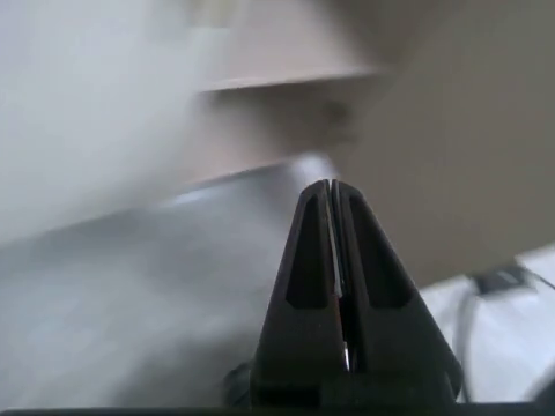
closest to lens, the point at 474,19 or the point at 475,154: The point at 474,19
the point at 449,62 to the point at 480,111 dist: 9.5 centimetres
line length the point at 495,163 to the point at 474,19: 23.1 centimetres
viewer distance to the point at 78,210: 62.4 centimetres
